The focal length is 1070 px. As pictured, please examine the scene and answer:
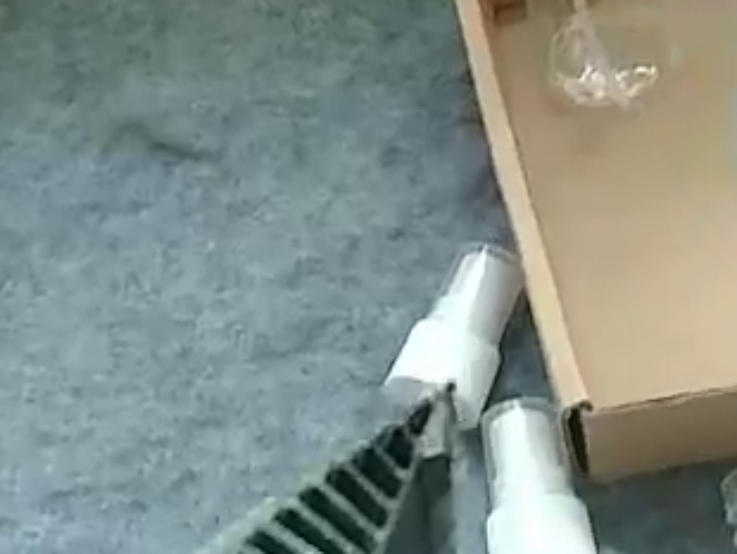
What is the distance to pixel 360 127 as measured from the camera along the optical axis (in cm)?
30.8

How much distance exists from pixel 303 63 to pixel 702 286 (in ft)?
0.459

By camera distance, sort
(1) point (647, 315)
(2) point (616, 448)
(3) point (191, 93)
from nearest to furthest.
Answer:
(2) point (616, 448), (1) point (647, 315), (3) point (191, 93)

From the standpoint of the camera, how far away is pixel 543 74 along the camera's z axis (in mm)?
301

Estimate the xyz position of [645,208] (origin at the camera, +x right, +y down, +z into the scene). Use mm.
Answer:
(71, -18, 270)

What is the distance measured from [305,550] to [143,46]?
10.47 inches

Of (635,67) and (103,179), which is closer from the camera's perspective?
(635,67)

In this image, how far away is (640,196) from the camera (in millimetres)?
272

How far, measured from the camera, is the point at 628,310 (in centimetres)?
25.6

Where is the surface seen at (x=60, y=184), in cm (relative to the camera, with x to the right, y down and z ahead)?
(-8.8, -2.7, 32.2)

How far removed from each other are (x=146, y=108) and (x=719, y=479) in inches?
7.79

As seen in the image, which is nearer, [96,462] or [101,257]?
[96,462]

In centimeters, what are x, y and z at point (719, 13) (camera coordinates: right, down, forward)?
(10.0, -7.5, 29.8)

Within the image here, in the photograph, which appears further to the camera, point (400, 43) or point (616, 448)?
point (400, 43)

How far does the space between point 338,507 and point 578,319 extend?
0.157m

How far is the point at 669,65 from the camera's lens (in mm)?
292

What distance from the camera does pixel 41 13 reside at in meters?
0.361

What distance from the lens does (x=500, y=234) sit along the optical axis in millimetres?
279

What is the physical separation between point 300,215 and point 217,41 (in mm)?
75

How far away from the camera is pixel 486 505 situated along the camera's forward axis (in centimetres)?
24.3

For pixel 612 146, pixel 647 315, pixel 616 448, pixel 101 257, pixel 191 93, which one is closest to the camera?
pixel 616 448

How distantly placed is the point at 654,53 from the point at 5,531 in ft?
0.679

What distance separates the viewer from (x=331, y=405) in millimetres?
265
